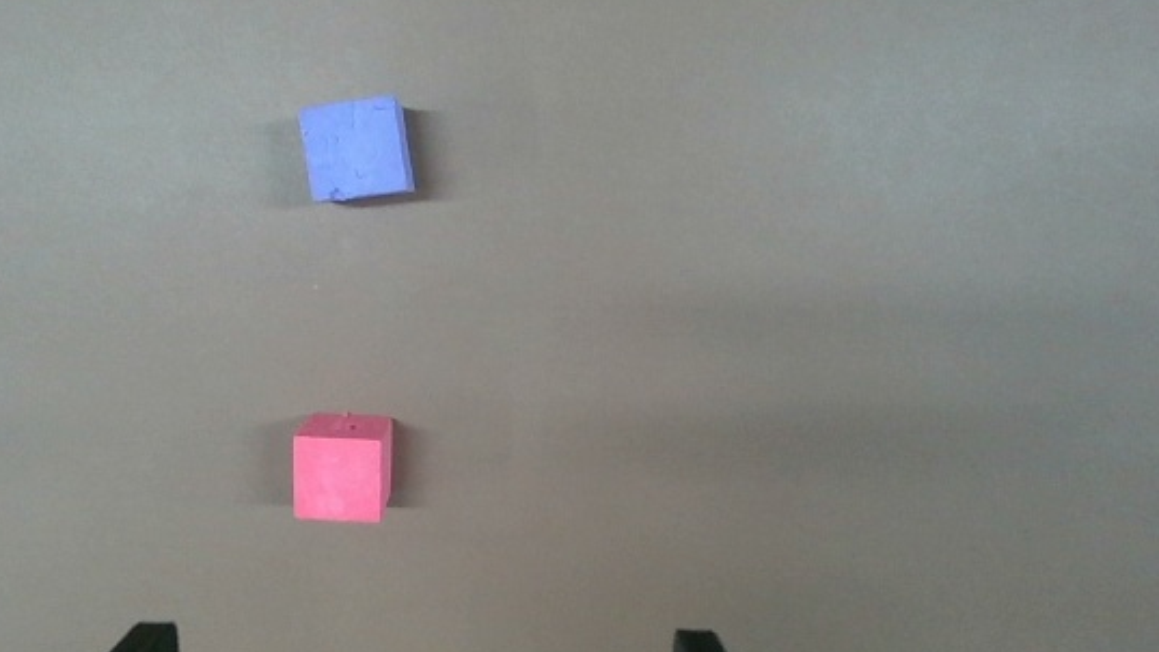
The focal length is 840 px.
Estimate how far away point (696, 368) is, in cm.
60.7
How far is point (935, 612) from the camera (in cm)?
63.8
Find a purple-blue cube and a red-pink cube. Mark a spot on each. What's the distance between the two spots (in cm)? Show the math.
Purple-blue cube: pixel (355, 137), depth ≈ 52.5 cm
Red-pink cube: pixel (339, 447), depth ≈ 56.3 cm
Offset in the image plane ≈ 20.0 cm
Depth offset = 56.3 − 52.5 = 3.8 cm
Straight-line distance = √(offset in the image plane² + depth offset²) = √(20.0² + 3.8²) = 20.4 cm
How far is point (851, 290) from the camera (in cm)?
59.5
